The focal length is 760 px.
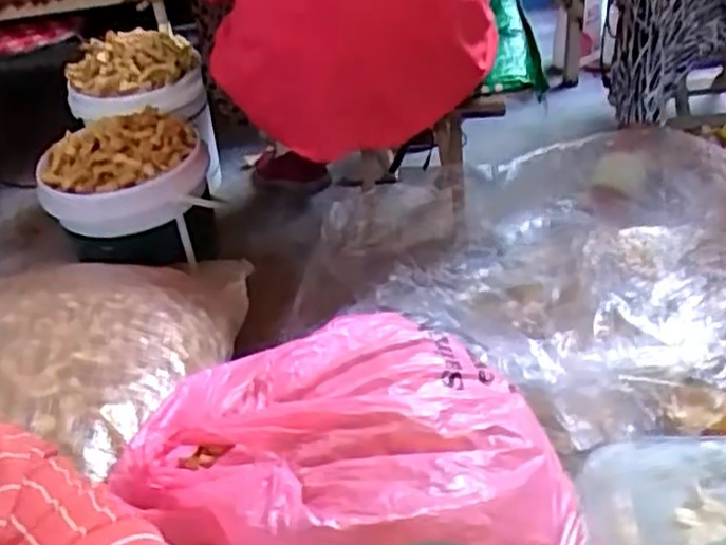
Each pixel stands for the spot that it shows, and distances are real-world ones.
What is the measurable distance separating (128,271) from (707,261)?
2.748 feet

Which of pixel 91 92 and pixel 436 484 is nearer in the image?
pixel 436 484

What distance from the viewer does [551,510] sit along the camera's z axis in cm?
73.4

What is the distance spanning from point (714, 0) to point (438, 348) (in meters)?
0.845

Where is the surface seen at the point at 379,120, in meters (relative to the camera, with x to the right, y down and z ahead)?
(0.024, -0.218, 1.100)

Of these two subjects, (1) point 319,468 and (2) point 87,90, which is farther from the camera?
(2) point 87,90

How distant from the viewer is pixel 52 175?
1.117 m

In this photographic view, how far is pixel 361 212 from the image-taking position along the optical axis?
132.1 cm

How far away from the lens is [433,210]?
1309 millimetres

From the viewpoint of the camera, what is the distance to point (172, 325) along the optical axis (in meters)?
0.931

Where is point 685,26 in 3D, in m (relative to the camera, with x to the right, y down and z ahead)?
(0.540, -0.412, 1.286)

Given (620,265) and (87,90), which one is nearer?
(620,265)

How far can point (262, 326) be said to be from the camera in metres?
1.281

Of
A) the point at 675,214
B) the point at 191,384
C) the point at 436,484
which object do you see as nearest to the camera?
the point at 436,484

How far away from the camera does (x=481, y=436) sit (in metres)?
0.751

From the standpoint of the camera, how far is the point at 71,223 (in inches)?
43.72

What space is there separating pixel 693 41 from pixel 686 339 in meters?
0.602

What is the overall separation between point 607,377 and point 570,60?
112.2 cm

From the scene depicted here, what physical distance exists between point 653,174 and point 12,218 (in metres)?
1.270

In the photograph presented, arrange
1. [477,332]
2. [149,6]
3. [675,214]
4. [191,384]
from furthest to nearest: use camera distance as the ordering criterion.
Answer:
[149,6], [675,214], [477,332], [191,384]

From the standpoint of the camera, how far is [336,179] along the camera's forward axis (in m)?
1.576

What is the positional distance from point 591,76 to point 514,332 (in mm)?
1045

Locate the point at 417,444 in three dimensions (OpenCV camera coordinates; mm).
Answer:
(53, 165, 734)
